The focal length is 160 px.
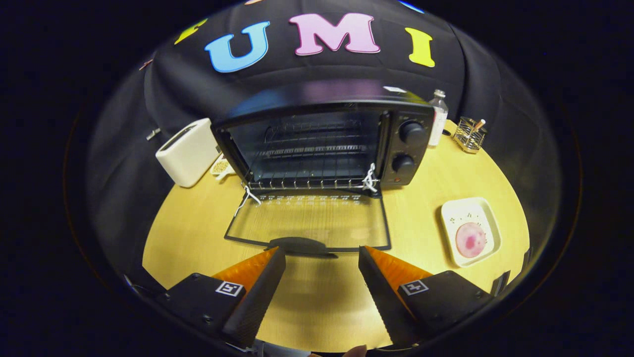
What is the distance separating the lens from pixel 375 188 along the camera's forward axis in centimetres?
25.0

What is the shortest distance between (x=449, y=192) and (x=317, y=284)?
326 millimetres

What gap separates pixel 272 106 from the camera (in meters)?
0.182

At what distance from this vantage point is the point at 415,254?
203 mm

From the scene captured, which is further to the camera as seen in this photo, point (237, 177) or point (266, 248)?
point (237, 177)

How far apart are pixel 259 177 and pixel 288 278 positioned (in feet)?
0.705

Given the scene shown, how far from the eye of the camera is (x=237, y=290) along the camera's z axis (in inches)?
2.42

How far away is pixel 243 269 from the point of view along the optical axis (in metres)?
0.094

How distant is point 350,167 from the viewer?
0.292 meters

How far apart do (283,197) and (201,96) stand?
68.5 centimetres

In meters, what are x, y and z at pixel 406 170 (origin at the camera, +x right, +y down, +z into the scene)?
(0.133, -0.026, 0.229)

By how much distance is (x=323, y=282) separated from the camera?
0.630 feet

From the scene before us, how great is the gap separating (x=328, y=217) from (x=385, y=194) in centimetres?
12.0

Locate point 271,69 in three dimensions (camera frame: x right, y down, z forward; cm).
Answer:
(-19.4, -51.5, 45.4)

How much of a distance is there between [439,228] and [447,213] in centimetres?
3.8

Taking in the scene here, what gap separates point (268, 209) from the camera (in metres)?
0.293

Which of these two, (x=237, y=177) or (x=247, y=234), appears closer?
(x=247, y=234)

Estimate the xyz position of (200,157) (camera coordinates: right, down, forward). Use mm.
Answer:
(-349, -91, 367)

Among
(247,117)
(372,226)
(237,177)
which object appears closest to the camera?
(247,117)

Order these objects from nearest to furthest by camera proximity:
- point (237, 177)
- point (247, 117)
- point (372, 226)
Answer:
point (247, 117), point (372, 226), point (237, 177)

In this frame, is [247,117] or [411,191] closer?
[247,117]

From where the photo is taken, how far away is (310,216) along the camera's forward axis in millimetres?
273

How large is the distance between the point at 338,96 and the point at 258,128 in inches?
7.97
